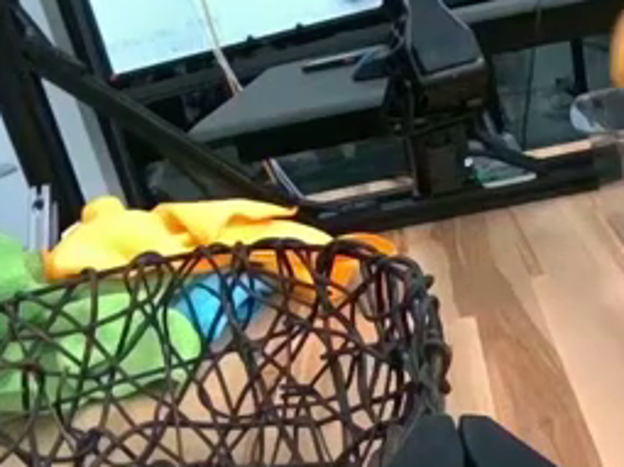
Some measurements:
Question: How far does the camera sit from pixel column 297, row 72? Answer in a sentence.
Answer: The distance from the camera to pixel column 297, row 72 is 61.3 inches.

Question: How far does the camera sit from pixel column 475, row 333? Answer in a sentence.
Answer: The distance from the camera to pixel column 475, row 333 is 20.2 inches.

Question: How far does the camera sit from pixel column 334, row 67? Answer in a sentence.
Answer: The distance from the camera to pixel column 334, row 67 is 58.0 inches.

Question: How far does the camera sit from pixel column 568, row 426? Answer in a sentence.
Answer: The distance from the camera to pixel column 568, row 426 is 15.3 inches.

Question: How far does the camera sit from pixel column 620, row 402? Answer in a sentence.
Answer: The distance from the camera to pixel column 620, row 402 is 15.7 inches.

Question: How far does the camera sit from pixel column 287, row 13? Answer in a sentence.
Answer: The distance from the camera to pixel column 287, row 13 is 126.6 inches.

